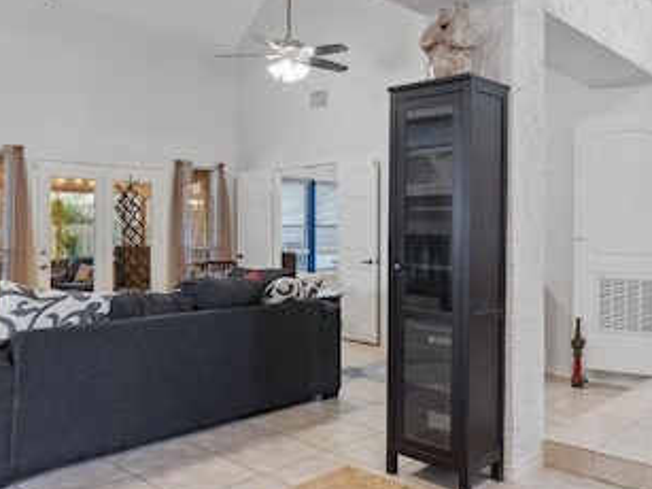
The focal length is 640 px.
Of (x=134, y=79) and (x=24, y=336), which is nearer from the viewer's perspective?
(x=24, y=336)

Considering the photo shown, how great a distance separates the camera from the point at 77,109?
301 inches

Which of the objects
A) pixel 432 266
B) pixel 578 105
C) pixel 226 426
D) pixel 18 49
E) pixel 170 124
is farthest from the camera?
pixel 170 124

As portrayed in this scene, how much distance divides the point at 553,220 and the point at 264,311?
2774 mm

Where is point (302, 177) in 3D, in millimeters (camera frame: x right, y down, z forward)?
(-290, -894, 8538)

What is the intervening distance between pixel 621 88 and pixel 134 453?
4.56m

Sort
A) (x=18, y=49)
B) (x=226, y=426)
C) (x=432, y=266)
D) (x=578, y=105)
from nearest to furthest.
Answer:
(x=432, y=266) → (x=226, y=426) → (x=578, y=105) → (x=18, y=49)

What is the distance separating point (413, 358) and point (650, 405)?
197 cm

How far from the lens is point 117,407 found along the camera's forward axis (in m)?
3.76

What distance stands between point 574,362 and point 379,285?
8.31 feet

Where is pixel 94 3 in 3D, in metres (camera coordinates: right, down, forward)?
(-2.69, -2.83, 7.63)

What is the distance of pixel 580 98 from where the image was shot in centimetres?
538

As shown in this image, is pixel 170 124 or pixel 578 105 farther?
pixel 170 124

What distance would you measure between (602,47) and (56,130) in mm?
5944

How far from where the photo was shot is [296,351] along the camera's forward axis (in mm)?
4668

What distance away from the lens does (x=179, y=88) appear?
28.0 feet

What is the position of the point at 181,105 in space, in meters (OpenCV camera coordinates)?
(-1.88, -1.84, 8.57)

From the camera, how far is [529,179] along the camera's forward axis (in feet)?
11.3

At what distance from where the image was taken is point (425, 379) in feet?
11.2

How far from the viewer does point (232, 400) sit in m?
4.30

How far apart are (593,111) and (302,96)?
3896mm

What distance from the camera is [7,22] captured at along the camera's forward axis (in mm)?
7084

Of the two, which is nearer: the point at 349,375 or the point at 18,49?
the point at 349,375
